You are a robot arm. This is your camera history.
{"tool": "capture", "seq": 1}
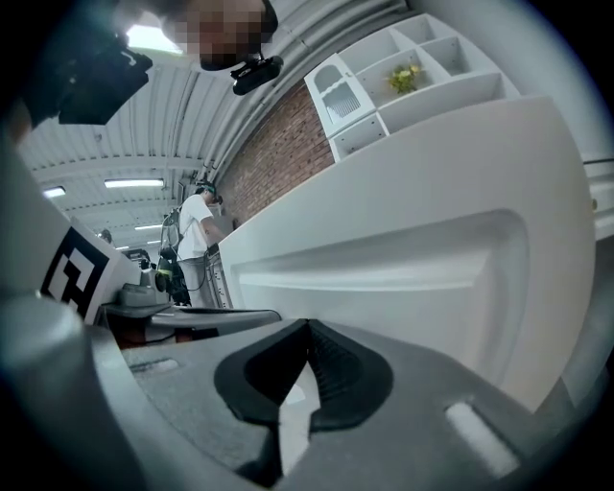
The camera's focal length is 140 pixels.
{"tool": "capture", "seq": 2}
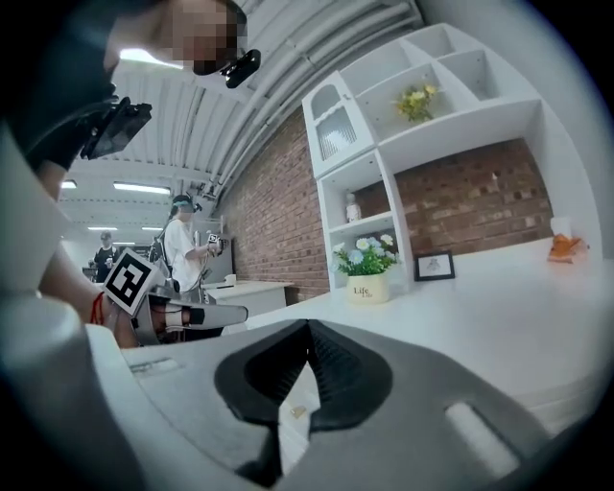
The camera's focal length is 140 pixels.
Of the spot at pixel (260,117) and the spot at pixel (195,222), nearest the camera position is the spot at pixel (260,117).
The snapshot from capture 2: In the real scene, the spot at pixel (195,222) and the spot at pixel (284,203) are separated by 2.0 metres, point to point.
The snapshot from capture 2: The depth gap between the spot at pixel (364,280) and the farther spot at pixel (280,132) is 1.0 metres.
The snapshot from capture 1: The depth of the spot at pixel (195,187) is 2.6 metres.
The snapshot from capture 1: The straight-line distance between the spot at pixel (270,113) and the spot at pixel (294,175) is 1.1 metres.
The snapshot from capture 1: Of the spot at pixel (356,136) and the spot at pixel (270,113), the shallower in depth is the spot at pixel (356,136).
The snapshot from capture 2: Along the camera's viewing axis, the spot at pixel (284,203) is 1.3 metres out.
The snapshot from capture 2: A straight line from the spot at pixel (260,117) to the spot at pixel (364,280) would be 1.9 metres long.
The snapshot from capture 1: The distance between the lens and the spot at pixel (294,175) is 1.3 metres.
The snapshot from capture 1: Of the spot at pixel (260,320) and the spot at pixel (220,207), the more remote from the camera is the spot at pixel (220,207).
